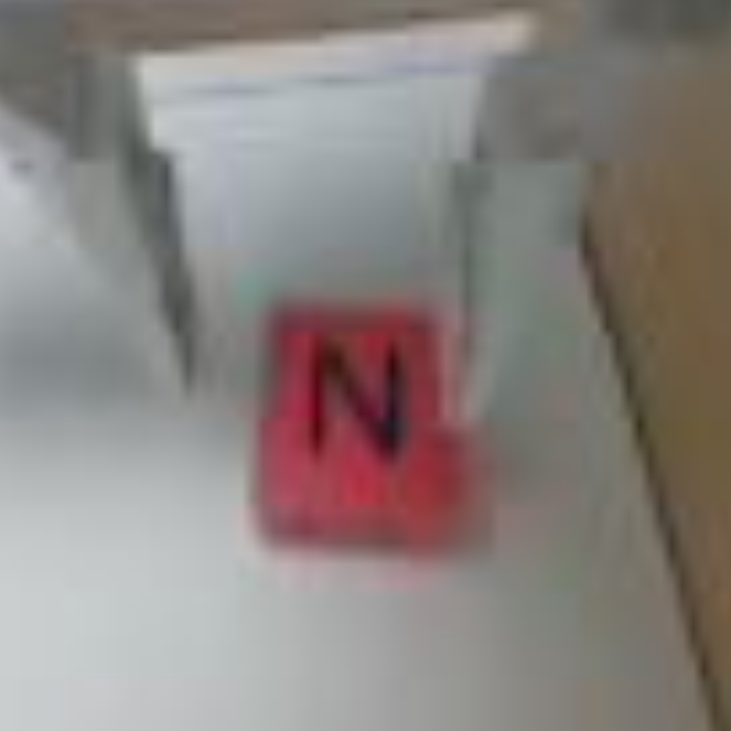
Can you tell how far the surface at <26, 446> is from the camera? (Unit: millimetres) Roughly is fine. approx. 226 mm
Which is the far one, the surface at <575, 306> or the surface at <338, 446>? the surface at <575, 306>
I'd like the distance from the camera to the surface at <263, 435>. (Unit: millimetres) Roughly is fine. approx. 199 mm
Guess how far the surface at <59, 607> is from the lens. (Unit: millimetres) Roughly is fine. approx. 212 mm
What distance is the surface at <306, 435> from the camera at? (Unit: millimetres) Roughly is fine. approx. 199 mm
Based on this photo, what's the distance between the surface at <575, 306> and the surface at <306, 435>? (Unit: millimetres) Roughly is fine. approx. 72 mm
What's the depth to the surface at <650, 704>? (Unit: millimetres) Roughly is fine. approx. 205 mm
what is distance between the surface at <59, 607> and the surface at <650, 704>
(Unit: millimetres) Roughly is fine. approx. 109 mm
